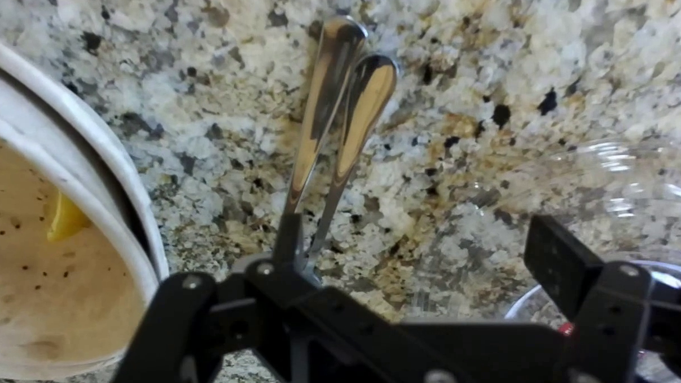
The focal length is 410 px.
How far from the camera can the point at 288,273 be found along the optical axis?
11.3 centimetres

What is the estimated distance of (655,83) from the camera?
194mm

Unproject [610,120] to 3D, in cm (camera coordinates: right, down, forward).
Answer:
(13.3, -3.5, 20.4)

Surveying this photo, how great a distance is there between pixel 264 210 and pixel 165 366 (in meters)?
0.162

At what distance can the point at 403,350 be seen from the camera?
7.5cm

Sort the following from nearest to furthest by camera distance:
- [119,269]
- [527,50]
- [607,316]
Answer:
[607,316] → [527,50] → [119,269]

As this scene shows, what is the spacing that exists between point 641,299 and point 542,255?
4.9cm

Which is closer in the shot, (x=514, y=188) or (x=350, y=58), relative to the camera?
(x=350, y=58)

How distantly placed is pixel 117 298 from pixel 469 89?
0.673 feet

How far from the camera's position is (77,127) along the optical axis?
0.492 feet

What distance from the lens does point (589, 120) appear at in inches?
8.05

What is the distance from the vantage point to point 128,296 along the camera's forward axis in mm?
202

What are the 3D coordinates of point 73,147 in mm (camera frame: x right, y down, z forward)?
(-98, -16, 151)

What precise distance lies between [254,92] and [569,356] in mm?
172

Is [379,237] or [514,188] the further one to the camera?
[379,237]

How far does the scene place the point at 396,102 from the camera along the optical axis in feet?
0.666

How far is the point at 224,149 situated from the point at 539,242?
156 millimetres

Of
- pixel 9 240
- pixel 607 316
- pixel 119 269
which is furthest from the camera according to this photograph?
pixel 9 240

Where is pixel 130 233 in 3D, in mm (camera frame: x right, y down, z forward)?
(-74, 15, 146)

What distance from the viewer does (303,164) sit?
219mm

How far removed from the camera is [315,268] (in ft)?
0.856

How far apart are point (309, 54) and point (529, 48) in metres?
0.100

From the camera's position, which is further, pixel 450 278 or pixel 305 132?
pixel 450 278
